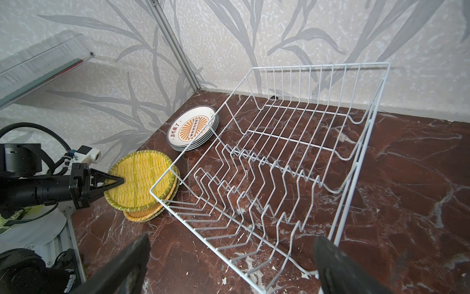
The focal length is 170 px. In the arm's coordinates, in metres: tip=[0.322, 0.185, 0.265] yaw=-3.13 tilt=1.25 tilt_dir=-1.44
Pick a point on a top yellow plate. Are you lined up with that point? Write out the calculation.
Top yellow plate: at (142, 178)
Spot straight below the gripper: (284, 292)
Error right in the picture ≈ -0.331 m
Error up in the picture ≈ 0.234 m
Picture right, in the arm's axes = (cos(yaw), sin(yaw)) = (cos(-3.13), sin(-3.13)) = (-1.000, -0.012)
Picture up, in the arm's axes = (-sin(yaw), cos(yaw)) = (0.012, -1.000)
Move = error right · picture right + error up · picture up = -0.331 · (-1.000, -0.012) + 0.234 · (0.012, -1.000) = (0.334, -0.230) m
Goal = tip + move = (0.322, 0.185) + (0.334, -0.230) = (0.656, -0.045) m
Length of the move = √(0.334² + (-0.230)²) = 0.406 m
Lined up (within 0.02 m)? 0.406 ≥ 0.02, so no
